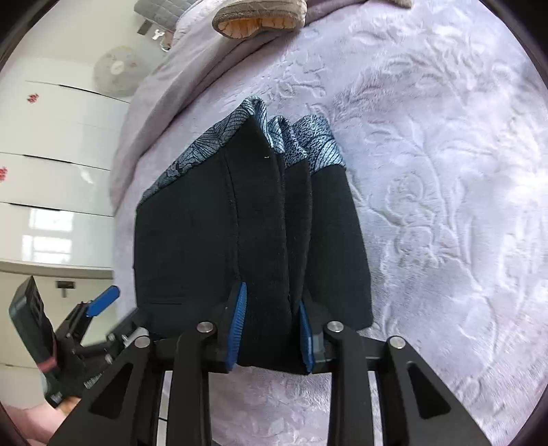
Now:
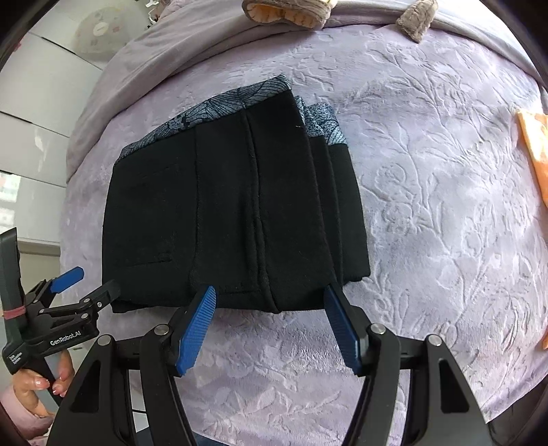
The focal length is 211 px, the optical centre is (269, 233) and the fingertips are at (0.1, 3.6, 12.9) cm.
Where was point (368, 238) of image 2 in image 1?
[374, 277]
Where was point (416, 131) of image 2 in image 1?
[433, 121]
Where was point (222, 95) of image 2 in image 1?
[203, 135]
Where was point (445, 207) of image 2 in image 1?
[477, 224]
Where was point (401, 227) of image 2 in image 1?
[417, 260]
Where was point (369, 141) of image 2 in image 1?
[376, 148]
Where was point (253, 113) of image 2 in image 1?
[230, 150]
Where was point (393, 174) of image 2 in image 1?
[407, 188]
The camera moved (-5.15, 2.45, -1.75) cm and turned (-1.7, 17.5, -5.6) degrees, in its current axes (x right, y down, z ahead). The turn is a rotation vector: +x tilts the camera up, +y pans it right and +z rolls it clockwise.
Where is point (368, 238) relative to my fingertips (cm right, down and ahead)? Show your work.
Same point in image 1: (374, 277)
Lens distortion: noticeable, but triangulation still works here
Without the rotation = (374, 277) rotated by (1.7, -17.5, 5.6) degrees = (298, 273)
Parallax in x = 298 - 368 = -70 px
Pixels from centre = 298 - 269 = 29 px
Depth = (focal length * move right - pixels from centre * move ahead) / parallax = (211 * (-5.15) - 29 * (-1.75)) / (-70) = (-1086.65 - (-50.75)) / (-70) = -1035.9 / (-70) = 14.8 cm
Right of the camera ≈ 7.4 cm
Down from the camera ≈ 0.4 cm
Offset = (right, down, depth) - fingertips = (7.4, 0.4, 14.8) - (0.1, 3.6, 12.9) = (7.3, -3.2, 1.9) cm
If I closed now, would that point be between the fingertips? no
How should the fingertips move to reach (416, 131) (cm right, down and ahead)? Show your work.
Same point in image 1: (433, 121)
Lens distortion: too large to triangulate
Depth by eye ≈ 14.3 cm
Right of the camera ≈ 13.7 cm
Down from the camera ≈ -9.5 cm
Offset = (right, down, depth) - fingertips = (13.7, -9.5, 14.3) - (0.1, 3.6, 12.9) = (13.6, -13.1, 1.4) cm
If I closed now, would that point be between the fingertips? no
